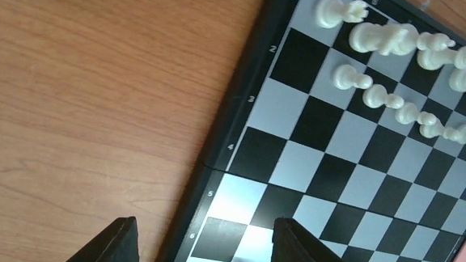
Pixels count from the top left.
Input: need distance the board @ (296, 149) to the white pawn @ (346, 77)
Use a full sentence.
Output: In the real scene, the board @ (296, 149) and the white pawn @ (346, 77) are separated by 0.055 meters, point to point.
Input: Tell me the actual length of the white pawn @ (346, 77). Use a full sentence.
Output: The span of the white pawn @ (346, 77) along its longest direction is 0.023 meters.
